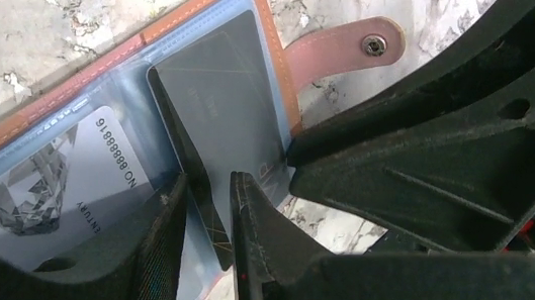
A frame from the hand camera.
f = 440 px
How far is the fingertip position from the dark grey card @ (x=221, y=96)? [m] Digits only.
0.032
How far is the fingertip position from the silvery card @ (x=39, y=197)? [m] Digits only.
0.053
